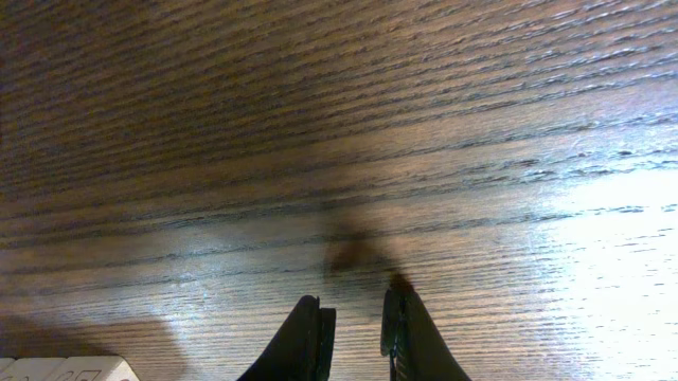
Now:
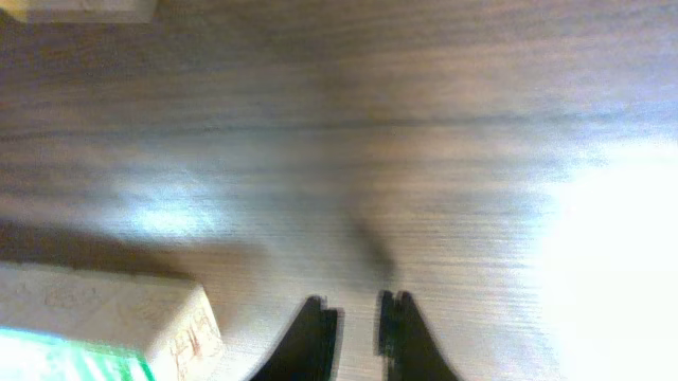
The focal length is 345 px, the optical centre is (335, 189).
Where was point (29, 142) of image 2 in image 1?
out of view
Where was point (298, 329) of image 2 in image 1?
on the gripper
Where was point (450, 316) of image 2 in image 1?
hidden
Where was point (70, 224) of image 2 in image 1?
out of view
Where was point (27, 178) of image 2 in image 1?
out of view
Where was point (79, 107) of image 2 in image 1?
out of view
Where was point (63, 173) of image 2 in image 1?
out of view
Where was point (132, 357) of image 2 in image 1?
out of view
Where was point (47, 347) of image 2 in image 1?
out of view
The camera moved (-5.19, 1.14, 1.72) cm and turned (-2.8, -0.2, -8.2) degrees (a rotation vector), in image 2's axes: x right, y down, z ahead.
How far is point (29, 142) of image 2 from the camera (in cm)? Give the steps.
In image 1: out of view, so can't triangulate
Estimated depth ~ 11.9 cm
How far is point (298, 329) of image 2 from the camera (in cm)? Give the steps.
In image 1: it moves with the camera, so can't triangulate
Estimated depth ~ 7.0 cm
